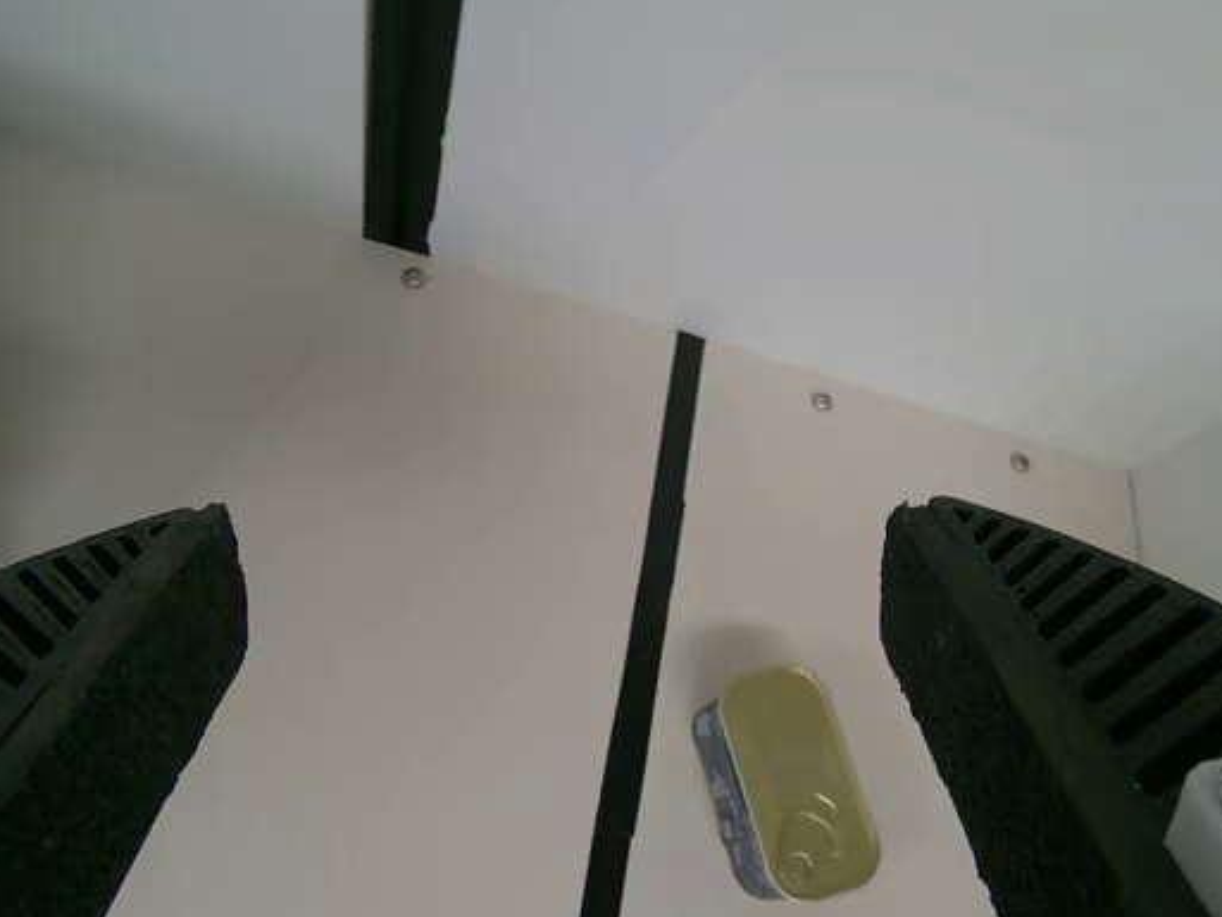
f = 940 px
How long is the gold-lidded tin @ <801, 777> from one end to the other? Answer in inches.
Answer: 3.9 inches.
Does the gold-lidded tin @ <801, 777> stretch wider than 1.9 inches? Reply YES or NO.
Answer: YES.
